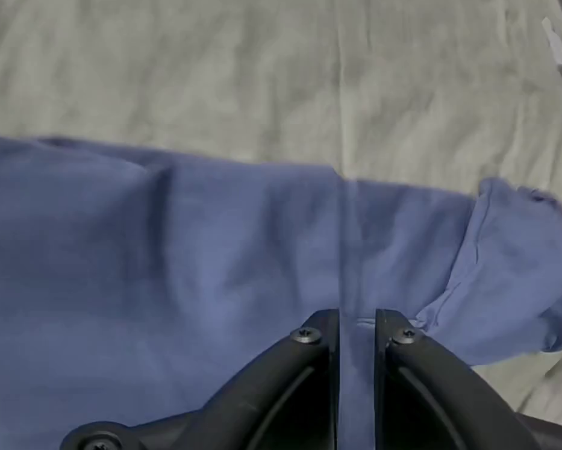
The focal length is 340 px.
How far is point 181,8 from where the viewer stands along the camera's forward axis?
182 mm

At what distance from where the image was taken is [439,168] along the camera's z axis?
0.272 metres

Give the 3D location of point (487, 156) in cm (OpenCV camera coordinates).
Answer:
(22.1, -6.9, 31.7)

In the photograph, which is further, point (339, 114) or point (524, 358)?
point (524, 358)

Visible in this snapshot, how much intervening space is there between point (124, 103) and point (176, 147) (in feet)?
0.123

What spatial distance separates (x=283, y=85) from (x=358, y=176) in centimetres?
8.0

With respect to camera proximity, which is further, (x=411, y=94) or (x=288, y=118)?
(x=411, y=94)

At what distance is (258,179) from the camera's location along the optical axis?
0.192 metres

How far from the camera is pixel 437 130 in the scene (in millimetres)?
282

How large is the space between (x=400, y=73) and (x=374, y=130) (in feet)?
0.254

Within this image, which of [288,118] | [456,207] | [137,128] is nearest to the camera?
[137,128]

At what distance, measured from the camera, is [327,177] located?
0.210m

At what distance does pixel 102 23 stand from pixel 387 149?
21.2 centimetres

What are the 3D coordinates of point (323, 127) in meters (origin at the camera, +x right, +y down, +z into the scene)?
(0.027, -0.065, 0.220)

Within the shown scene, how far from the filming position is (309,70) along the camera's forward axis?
22.2cm

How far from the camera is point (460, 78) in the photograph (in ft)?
1.058

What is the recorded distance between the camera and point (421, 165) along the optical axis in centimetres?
26.1

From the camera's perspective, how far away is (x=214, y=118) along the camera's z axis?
0.185 metres

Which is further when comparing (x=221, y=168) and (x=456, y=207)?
(x=456, y=207)

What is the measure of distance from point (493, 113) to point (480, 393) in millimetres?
390

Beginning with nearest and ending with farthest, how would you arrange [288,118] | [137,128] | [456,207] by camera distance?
[137,128] → [288,118] → [456,207]

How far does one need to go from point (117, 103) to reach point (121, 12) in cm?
5.9

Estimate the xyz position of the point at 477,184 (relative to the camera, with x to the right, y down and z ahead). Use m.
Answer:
(0.192, -0.036, 0.297)
